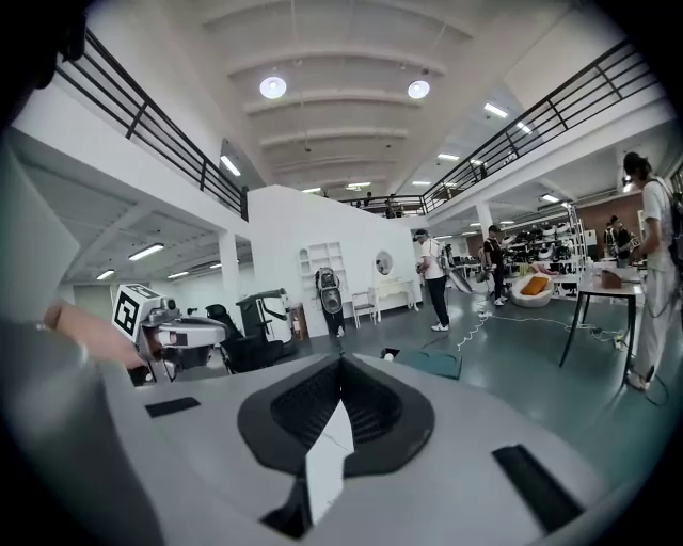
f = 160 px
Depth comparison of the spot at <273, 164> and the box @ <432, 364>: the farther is the spot at <273, 164>.
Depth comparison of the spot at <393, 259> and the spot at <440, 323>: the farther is the spot at <393, 259>.
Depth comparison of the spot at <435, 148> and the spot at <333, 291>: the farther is the spot at <435, 148>.
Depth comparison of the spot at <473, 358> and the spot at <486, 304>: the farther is the spot at <486, 304>.
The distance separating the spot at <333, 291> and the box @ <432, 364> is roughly 2.3 m.
